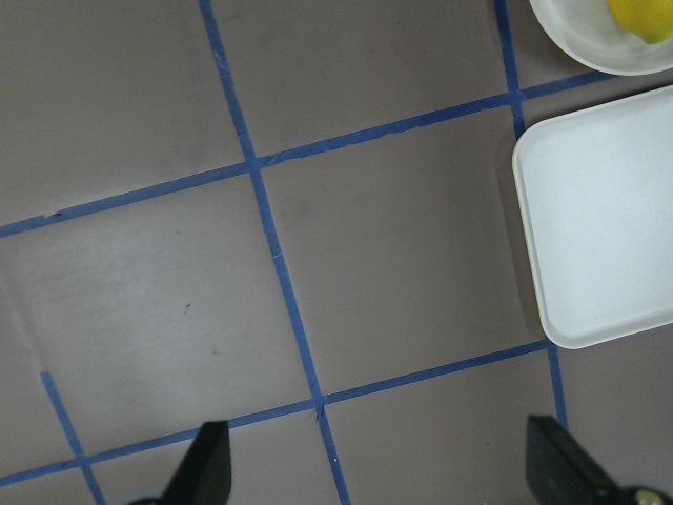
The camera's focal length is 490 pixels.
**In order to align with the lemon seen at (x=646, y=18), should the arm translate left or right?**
Right, I think.

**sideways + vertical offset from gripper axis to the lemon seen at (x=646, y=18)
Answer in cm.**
It's 22.9 cm right and 21.6 cm up.

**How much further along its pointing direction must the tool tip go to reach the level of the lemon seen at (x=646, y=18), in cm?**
Around 24.8 cm forward.

